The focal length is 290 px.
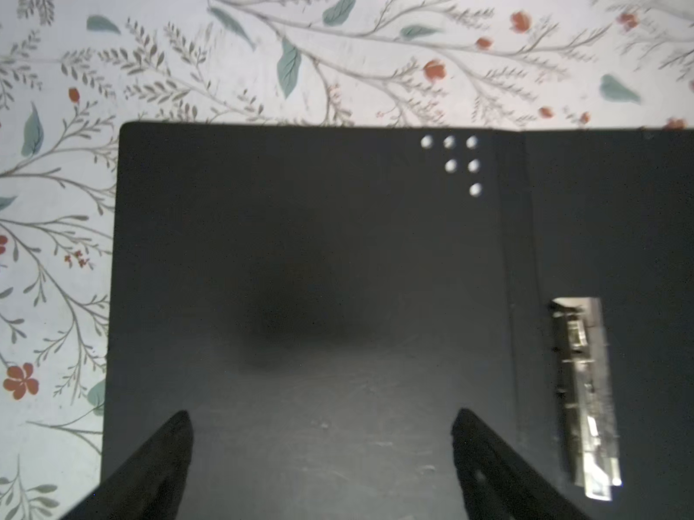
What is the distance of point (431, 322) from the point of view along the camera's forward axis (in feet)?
0.595

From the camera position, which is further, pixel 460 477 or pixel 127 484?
pixel 460 477

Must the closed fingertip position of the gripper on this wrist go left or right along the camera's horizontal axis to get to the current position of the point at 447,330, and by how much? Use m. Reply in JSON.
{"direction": "right", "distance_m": 0.069}

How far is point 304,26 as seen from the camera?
0.642ft

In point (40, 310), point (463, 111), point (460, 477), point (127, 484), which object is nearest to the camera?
point (127, 484)

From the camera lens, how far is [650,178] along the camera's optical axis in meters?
0.214

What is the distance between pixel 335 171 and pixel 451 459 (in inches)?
6.81

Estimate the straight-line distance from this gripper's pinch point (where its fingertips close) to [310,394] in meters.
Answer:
0.077

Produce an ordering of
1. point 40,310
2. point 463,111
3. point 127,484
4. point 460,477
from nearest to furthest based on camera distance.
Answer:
point 127,484, point 460,477, point 40,310, point 463,111

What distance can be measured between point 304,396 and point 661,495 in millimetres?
216

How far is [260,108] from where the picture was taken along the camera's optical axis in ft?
0.605

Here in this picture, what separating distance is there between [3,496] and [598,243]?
37.1cm

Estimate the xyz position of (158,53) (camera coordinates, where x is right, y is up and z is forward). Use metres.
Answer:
(-0.123, 0.126, 0.180)

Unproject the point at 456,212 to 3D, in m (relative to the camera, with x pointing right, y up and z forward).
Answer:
(0.069, 0.028, 0.192)

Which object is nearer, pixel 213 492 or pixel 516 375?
pixel 213 492

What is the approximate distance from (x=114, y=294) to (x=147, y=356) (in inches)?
1.55

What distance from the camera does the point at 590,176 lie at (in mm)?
208

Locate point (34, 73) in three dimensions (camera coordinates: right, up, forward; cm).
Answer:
(-19.8, 11.1, 16.7)

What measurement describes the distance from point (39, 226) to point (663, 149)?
1.326 feet

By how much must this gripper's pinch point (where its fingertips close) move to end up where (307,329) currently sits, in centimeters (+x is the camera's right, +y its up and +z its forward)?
(-1.4, 1.2, 7.7)

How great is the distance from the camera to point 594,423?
184 mm

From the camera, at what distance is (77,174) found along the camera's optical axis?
16.4 cm

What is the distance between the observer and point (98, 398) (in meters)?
0.151

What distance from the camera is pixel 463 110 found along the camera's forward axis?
20.3 centimetres

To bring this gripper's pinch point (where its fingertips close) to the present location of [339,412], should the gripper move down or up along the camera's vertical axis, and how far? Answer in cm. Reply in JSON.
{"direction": "down", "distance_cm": 3.1}

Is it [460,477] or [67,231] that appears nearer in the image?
[460,477]

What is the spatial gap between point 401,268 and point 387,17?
0.163 metres
